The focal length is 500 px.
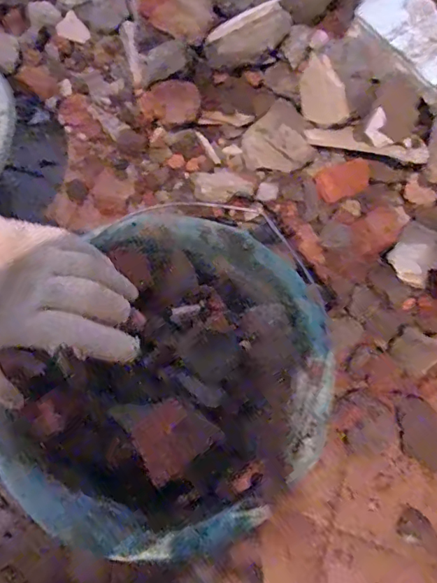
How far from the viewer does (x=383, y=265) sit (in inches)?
21.82

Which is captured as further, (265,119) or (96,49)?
(96,49)

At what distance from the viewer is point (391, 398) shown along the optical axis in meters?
0.533

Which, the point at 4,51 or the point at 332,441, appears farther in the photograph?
the point at 4,51

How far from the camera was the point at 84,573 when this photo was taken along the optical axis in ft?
1.597

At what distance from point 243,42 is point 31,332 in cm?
41.1

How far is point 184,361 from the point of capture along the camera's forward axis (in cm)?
40.0

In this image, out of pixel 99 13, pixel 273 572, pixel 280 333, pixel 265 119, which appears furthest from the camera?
pixel 99 13

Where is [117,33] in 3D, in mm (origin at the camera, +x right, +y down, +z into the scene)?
(-142, -362, 699)

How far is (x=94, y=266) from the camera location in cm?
34.7

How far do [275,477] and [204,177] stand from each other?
1.238ft

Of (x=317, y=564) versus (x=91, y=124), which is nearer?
(x=317, y=564)

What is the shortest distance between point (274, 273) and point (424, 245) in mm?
209

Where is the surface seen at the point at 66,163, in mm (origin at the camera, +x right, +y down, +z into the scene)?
(-200, -168, 656)

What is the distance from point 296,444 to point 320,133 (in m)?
0.379

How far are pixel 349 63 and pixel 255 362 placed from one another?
1.083 feet

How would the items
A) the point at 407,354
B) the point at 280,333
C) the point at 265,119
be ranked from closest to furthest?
the point at 280,333 → the point at 407,354 → the point at 265,119

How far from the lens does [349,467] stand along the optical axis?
1.682 feet

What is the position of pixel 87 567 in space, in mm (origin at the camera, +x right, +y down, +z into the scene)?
(-130, 274, 490)

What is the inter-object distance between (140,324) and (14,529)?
0.293 m

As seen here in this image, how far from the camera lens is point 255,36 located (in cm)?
54.5

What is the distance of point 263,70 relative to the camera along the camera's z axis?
61.4cm

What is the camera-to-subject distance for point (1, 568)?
479 mm
